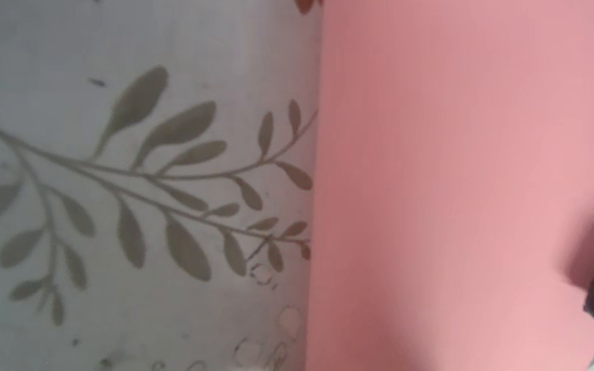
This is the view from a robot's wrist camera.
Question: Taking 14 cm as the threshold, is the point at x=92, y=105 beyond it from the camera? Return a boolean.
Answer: False

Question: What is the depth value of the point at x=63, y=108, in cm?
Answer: 7.1 cm

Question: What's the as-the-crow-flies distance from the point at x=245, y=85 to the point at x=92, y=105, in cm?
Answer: 2.6 cm

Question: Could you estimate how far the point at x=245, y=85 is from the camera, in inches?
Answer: 3.1 in

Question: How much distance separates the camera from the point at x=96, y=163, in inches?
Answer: 2.9 in

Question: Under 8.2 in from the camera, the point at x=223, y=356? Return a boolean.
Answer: True

